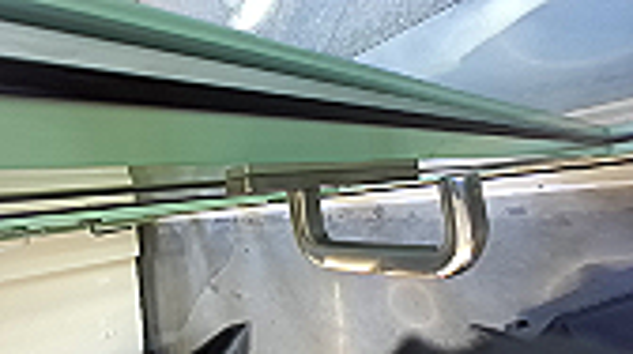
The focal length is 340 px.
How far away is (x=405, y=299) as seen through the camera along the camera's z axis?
1.47 meters

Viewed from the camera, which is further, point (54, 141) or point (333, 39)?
point (333, 39)

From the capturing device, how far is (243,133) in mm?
148

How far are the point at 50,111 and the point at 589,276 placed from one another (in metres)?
1.27

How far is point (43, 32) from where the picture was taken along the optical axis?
0.09m

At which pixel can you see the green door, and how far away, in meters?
(190, 133), 0.130 meters

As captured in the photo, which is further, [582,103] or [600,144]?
[582,103]

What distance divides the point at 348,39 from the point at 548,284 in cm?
130.3

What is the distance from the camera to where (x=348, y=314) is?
5.666 feet

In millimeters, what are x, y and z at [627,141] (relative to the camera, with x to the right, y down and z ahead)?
(646, -74, 704)

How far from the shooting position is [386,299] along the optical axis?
60.60 inches

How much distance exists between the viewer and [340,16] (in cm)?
169.2

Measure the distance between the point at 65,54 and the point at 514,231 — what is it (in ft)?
4.20

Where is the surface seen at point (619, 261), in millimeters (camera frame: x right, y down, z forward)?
(826, 232, 923)

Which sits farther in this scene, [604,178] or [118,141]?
[604,178]

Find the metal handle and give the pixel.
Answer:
(378,257)

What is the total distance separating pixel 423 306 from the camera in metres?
1.39

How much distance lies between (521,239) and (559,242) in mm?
104

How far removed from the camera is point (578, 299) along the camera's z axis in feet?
3.27
